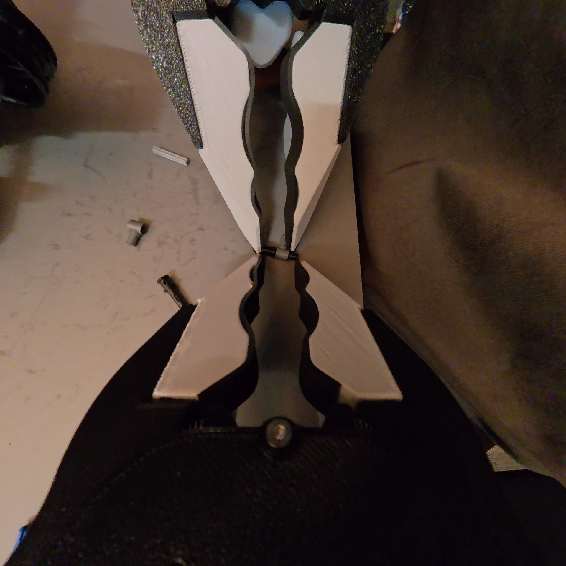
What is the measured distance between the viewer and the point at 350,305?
0.095 meters

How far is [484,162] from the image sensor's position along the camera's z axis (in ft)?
0.429

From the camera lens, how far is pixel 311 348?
0.077 meters

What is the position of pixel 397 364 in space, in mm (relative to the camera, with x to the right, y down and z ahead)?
(35, 25, 72)

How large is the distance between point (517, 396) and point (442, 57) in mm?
207

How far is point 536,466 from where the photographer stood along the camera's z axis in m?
0.136

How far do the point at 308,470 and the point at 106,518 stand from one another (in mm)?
36

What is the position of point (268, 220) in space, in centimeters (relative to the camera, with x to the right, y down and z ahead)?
(-1.0, -4.2, 16.2)

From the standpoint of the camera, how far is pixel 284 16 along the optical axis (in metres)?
0.103

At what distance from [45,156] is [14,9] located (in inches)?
3.19

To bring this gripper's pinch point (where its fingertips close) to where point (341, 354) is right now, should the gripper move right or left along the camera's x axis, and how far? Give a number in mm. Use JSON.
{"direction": "right", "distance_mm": 18}

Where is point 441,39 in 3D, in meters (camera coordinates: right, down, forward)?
(0.101, -0.155, 0.151)

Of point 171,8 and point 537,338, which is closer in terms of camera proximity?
point 171,8

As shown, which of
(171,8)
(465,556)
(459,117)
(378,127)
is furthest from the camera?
(378,127)

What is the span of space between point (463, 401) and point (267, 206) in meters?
0.187

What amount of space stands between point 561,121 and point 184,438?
188mm

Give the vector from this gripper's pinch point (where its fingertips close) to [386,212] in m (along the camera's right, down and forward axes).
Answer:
(0.072, -0.034, 0.012)

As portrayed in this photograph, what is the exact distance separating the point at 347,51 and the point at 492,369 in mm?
172

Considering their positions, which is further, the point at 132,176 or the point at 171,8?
the point at 132,176

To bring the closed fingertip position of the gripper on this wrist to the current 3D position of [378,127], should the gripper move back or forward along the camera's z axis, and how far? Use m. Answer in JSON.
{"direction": "forward", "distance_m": 0.029}

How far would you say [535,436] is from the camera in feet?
0.416

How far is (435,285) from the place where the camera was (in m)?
0.145

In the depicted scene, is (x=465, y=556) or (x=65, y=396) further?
(x=65, y=396)

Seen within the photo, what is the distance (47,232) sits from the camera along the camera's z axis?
5.50 inches

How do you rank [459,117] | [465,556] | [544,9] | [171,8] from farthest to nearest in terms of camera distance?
[459,117] > [544,9] > [171,8] > [465,556]

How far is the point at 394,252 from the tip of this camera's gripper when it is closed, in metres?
0.076

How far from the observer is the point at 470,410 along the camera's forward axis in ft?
0.530
